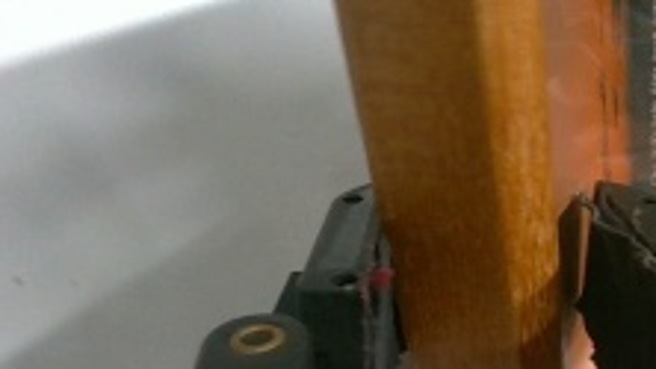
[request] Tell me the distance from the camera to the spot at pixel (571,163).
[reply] roughly 0.094 m
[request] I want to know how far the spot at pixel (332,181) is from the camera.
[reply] roughly 0.187 m
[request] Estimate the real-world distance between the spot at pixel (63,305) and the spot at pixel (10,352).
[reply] roughly 0.013 m
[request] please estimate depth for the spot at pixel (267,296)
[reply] roughly 0.160 m
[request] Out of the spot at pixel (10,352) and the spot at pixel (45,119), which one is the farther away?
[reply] the spot at pixel (45,119)
